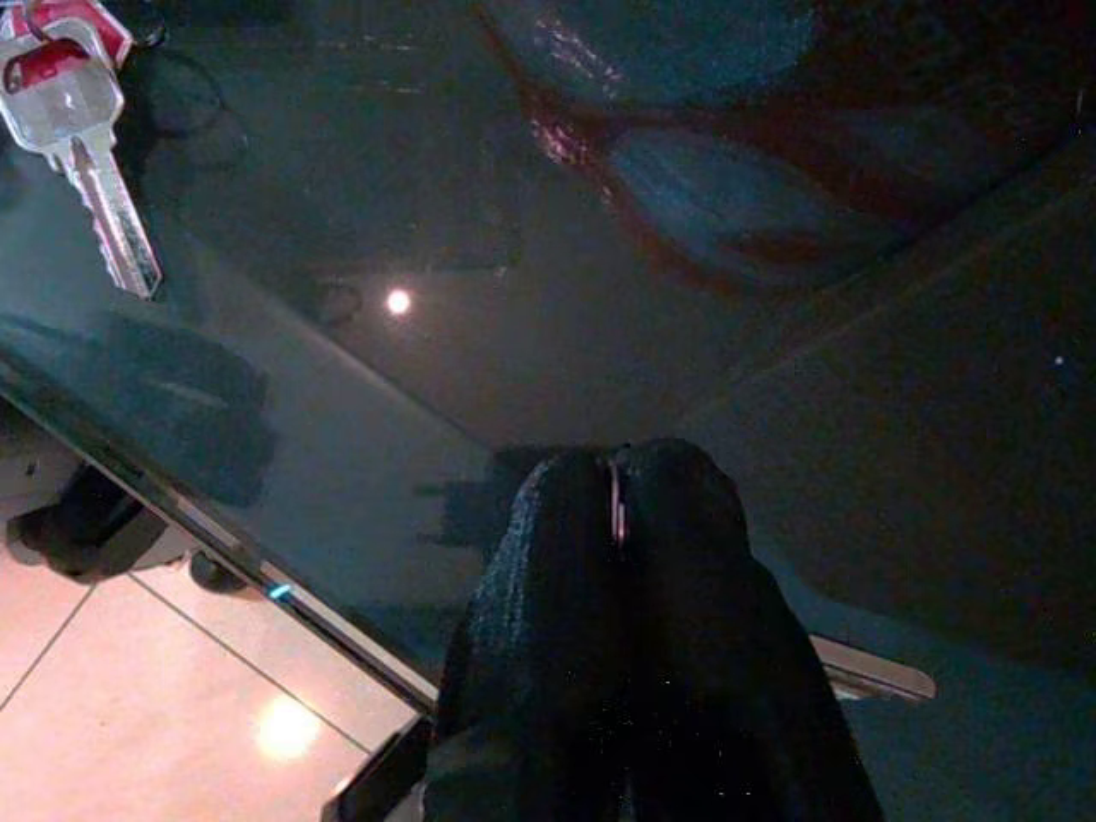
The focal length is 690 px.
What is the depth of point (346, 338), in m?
0.118
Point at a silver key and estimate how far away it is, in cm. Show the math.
Location: (62, 119)
Opposite edges: (51, 77), (152, 294)
Span in pixels = sqrt((152 - 51)**2 + (294 - 77)**2) = 239 px
True span ~ 3.9 cm
Depth = focal length * true span / span in pixels = 690 * 3.9 / 239 = 11.3 cm
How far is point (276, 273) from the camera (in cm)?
12.1
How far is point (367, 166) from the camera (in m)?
0.119
